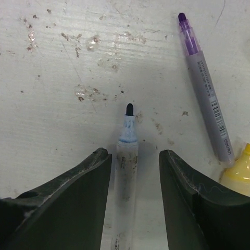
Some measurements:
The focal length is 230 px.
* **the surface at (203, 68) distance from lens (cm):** 13.7
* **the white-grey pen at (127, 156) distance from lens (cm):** 15.4
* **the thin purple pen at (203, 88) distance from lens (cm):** 14.0
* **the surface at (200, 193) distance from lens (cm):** 7.4
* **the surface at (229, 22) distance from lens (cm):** 13.9
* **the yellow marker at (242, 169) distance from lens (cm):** 15.1
